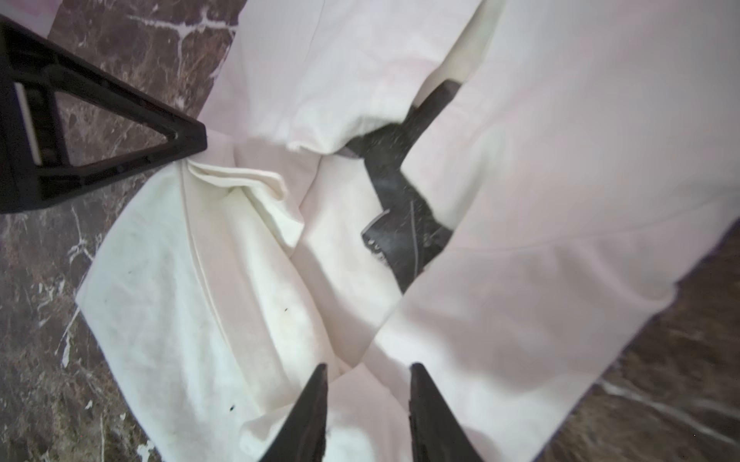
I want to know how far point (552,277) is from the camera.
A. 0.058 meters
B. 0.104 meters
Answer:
B
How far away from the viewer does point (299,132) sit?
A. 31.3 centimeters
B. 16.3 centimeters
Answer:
B
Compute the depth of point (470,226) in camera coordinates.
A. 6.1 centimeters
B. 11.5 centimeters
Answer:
B
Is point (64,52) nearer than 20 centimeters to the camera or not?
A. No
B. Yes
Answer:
B
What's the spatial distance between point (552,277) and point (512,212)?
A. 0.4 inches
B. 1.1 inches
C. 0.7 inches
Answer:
B
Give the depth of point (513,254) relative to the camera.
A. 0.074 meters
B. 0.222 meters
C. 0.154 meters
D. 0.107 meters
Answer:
D
